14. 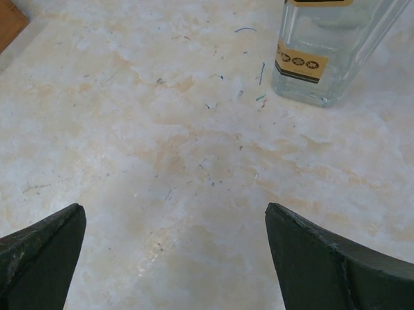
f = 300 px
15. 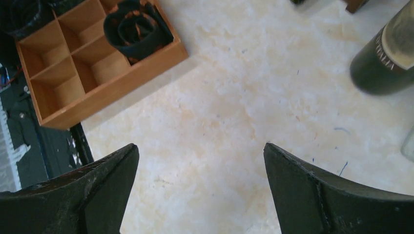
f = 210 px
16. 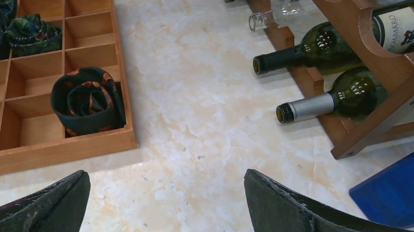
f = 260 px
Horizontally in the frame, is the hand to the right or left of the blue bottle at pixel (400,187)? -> Left.
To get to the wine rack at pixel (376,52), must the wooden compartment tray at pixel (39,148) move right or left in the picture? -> Right.
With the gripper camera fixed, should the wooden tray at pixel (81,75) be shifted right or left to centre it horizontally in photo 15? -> Right.
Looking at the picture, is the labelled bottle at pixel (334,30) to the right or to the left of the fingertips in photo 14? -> Right.
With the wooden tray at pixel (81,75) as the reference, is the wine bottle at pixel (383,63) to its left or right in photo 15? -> Right.
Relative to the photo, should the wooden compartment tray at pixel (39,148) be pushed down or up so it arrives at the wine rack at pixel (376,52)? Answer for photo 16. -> Up.
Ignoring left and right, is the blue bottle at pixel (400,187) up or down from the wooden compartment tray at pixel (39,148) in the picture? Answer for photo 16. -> Down.
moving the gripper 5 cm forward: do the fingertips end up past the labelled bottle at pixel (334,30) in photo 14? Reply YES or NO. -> NO.
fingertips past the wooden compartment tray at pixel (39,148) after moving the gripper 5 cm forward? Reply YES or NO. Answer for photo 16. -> NO.
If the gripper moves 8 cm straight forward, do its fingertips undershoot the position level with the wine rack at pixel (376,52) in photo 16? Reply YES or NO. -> YES.
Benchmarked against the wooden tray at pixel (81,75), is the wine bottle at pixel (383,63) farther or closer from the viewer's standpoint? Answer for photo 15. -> Closer.
